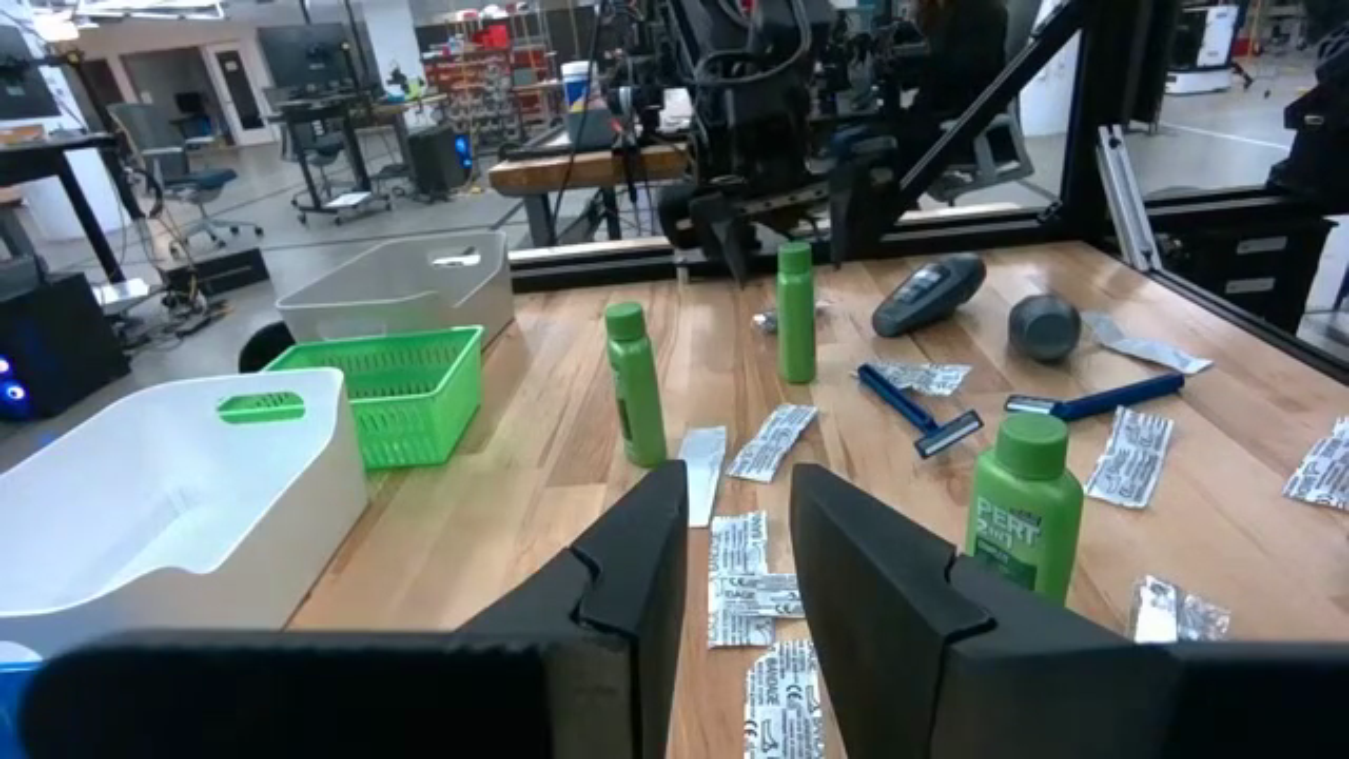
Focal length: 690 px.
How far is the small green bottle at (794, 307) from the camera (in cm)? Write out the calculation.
Actual size ≈ 9.9 cm
Edges: (793, 243), (797, 382)
Apparent size = √((797 − 793)² + (382 − 243)²) = 139 px
Distance from the camera = focal length × actual size / apparent size = 690 × 9.9 / 139 = 49.1 cm
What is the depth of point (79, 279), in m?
3.068
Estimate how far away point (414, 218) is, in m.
3.795
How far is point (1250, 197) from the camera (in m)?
0.710
